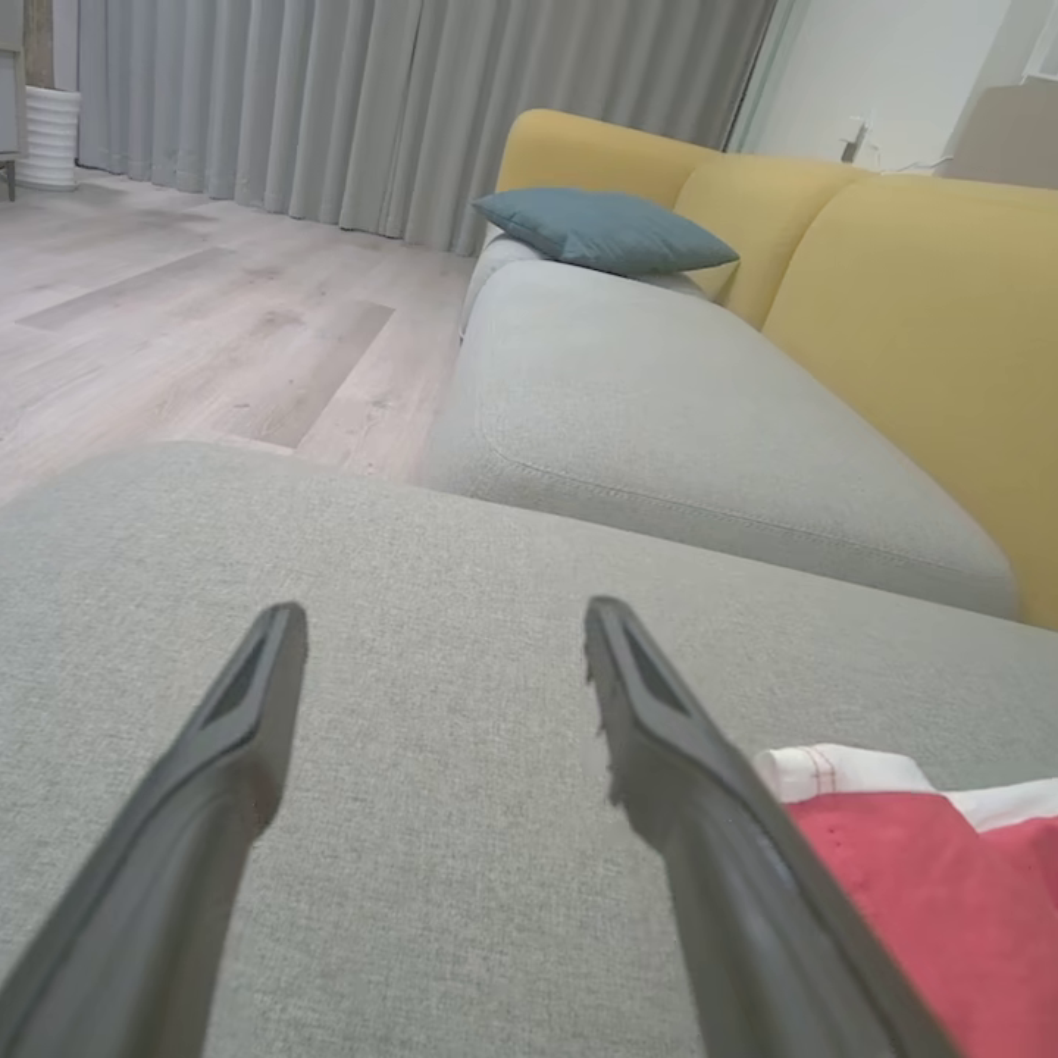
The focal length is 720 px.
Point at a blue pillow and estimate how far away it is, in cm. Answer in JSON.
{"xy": [606, 231], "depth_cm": 157.3}
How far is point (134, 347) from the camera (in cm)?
157.6
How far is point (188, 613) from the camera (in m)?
0.31
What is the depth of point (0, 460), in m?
1.07
